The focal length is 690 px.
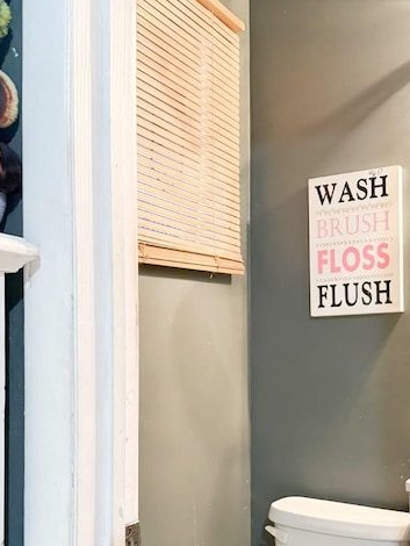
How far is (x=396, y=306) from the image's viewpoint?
1.98 metres

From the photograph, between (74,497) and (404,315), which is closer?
(74,497)

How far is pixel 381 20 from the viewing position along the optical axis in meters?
2.12

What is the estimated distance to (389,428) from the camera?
77.2 inches

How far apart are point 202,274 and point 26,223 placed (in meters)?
1.18

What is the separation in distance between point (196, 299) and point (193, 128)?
474 mm

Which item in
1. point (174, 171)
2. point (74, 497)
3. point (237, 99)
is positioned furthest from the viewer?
point (237, 99)

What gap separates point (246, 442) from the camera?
7.17ft

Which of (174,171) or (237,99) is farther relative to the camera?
(237,99)

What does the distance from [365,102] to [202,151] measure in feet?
1.70

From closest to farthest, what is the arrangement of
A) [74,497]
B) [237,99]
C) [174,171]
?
[74,497] → [174,171] → [237,99]

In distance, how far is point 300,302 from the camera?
7.11ft

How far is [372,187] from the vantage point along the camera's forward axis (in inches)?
80.9

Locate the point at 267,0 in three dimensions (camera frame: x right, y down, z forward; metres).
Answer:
(0.20, -0.86, 2.32)

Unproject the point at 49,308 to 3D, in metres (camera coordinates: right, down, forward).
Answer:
(-0.18, 0.04, 0.84)

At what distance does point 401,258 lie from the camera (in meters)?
1.99

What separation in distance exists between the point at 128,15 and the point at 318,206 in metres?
1.29

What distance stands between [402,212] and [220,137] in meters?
0.58

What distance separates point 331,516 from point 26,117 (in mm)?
1365

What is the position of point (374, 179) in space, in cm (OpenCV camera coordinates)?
(50, -27, 205)

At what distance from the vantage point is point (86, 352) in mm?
831

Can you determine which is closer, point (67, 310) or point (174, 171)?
point (67, 310)

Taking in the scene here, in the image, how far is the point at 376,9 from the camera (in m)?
2.13
